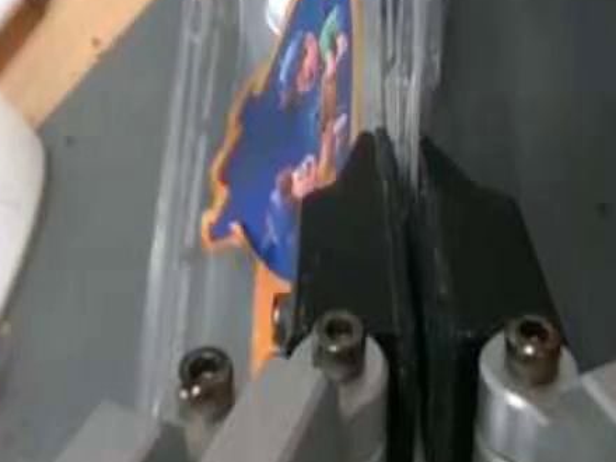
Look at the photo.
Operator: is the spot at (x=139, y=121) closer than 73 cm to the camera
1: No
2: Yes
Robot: 2
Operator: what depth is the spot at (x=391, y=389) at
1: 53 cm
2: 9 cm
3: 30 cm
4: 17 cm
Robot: 2
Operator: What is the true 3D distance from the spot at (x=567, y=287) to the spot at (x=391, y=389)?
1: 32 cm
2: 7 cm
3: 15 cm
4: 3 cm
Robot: 2
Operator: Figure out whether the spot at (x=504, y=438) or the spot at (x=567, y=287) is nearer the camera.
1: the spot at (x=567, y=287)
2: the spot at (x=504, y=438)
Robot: 2
